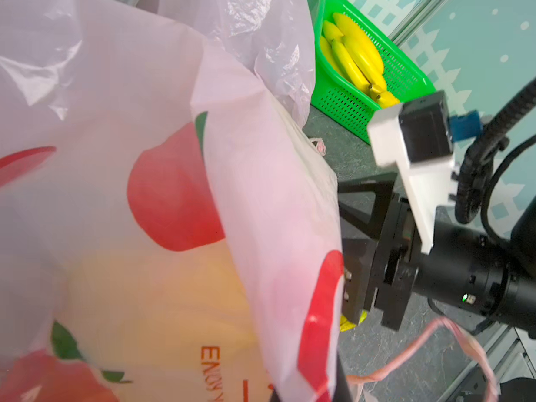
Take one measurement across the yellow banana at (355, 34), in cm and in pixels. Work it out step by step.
Physical span ≈ 14.3 cm
Edge pixels: (336, 13), (383, 65)
Span in pixels = √((383 - 336)² + (65 - 13)²) = 70 px
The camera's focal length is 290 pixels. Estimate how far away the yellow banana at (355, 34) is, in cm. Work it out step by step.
Distance from the camera = focal length · physical span / span in pixels = 290 · 14.3 / 70 = 59.2 cm
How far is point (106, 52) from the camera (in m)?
0.120
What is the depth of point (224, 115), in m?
0.078
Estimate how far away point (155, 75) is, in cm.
11.7
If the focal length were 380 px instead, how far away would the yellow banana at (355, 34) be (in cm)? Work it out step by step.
Distance from the camera = focal length · physical span / span in pixels = 380 · 14.3 / 70 = 77.6 cm
